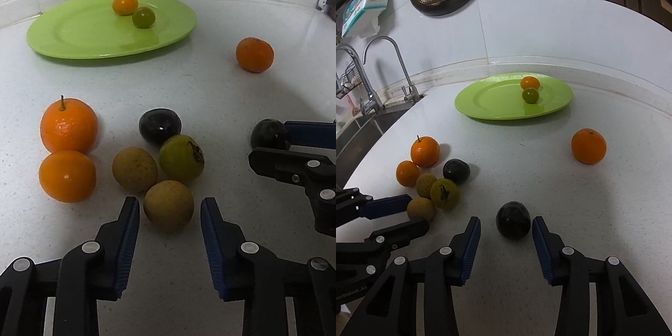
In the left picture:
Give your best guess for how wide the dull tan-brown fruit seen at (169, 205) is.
Approx. 2.7 cm
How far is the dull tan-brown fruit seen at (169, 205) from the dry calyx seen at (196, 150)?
Approx. 3.6 cm
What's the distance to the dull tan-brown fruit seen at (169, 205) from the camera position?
Approx. 11.6 cm
